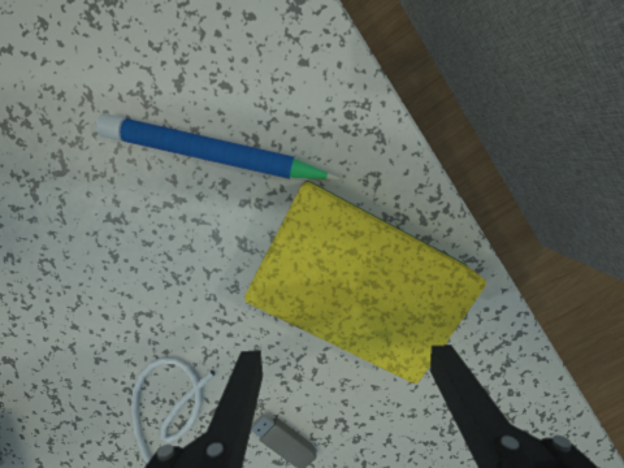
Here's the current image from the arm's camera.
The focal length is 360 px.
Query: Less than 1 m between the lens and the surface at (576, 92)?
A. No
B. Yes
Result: B
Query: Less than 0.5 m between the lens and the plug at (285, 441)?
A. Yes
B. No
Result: A
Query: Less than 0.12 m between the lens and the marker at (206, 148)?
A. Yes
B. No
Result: B
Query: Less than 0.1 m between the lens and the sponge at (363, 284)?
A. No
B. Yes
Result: A
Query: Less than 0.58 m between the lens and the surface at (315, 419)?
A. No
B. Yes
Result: B
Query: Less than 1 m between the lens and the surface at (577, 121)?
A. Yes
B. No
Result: A
